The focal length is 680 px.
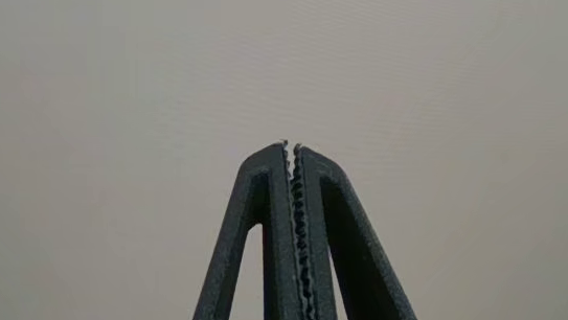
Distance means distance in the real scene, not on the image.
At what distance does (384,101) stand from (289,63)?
0.085 metres

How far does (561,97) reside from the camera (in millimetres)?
563

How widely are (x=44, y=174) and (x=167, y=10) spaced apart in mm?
174

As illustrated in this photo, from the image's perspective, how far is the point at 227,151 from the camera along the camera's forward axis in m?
0.551

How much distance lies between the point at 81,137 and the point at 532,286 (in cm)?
46.1

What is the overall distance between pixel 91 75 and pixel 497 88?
317 mm

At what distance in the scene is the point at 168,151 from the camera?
54.3cm

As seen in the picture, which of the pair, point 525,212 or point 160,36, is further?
point 525,212

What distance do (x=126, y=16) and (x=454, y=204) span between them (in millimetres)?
328

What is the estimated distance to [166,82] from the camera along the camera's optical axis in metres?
0.510

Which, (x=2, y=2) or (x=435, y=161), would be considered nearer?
(x=2, y=2)

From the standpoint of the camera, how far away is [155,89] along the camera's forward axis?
512mm

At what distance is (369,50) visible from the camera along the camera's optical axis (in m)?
0.518

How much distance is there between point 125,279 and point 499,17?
388mm

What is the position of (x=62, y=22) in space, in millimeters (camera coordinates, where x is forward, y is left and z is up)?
(473, 160, 98)

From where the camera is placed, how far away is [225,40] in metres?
0.499

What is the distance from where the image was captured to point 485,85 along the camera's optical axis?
54.8 cm

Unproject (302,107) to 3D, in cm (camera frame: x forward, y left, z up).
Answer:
(53.8, -1.3, 4.0)

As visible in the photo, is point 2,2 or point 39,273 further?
point 39,273

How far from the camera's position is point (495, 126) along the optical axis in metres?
0.570

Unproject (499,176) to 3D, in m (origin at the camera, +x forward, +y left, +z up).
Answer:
(0.600, -0.184, -0.016)
